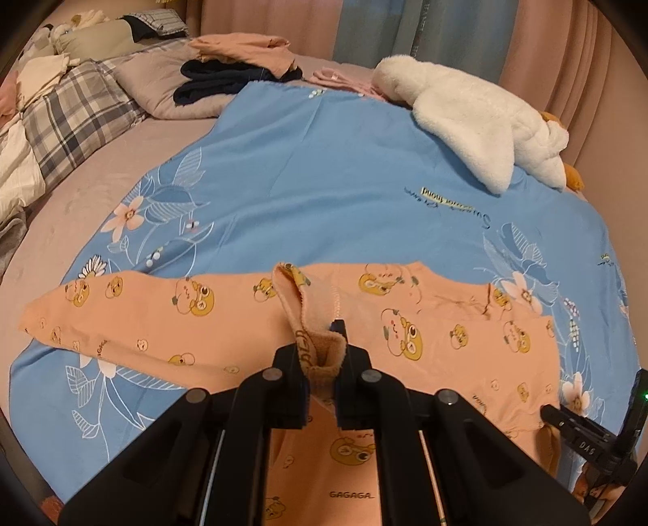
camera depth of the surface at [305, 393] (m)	0.074
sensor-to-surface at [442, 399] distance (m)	0.063
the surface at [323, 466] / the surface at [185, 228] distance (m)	0.295
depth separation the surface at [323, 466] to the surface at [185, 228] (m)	0.134
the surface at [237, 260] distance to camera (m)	0.254
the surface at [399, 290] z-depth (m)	0.254
